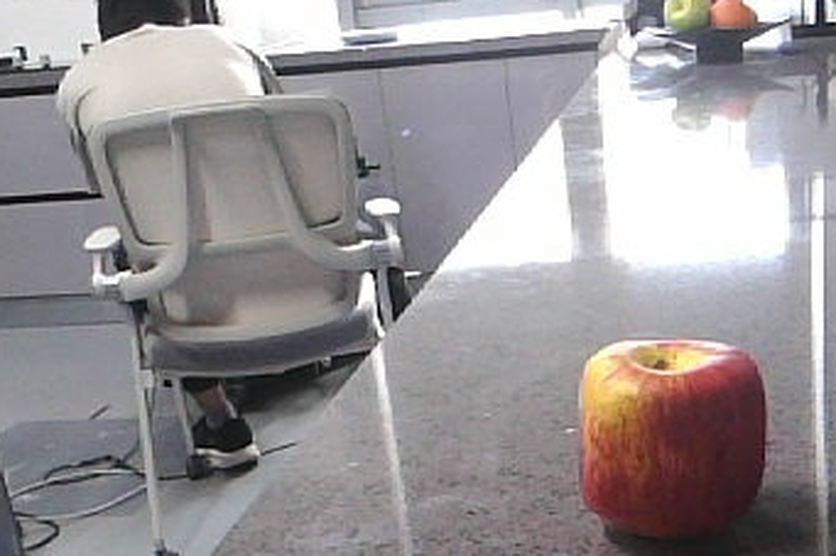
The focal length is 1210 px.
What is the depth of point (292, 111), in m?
2.058
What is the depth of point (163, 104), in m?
2.380
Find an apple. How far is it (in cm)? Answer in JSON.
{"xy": [670, 442], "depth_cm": 40.0}
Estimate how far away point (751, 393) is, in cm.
40.7
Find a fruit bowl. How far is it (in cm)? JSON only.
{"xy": [714, 23], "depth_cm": 222.7}
